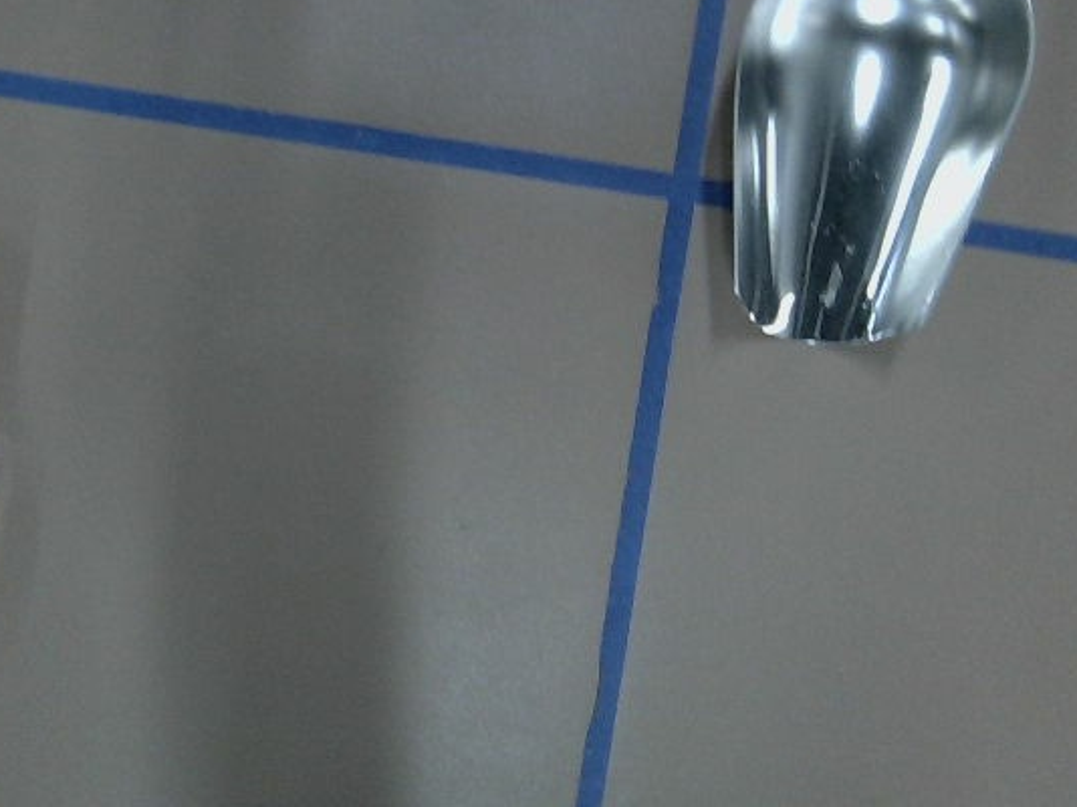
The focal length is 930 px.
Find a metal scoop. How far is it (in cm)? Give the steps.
Position in the image: (888, 35)
Opposite edges: (743, 39), (999, 149)
Apparent span = √((999 - 743)² + (149 - 39)²) = 279 px
Physical span ≈ 9.4 cm
Depth = focal length · physical span / apparent span = 930 · 9.4 / 279 = 31.3 cm
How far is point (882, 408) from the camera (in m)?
0.352
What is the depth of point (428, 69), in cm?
34.9
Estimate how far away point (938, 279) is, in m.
0.325
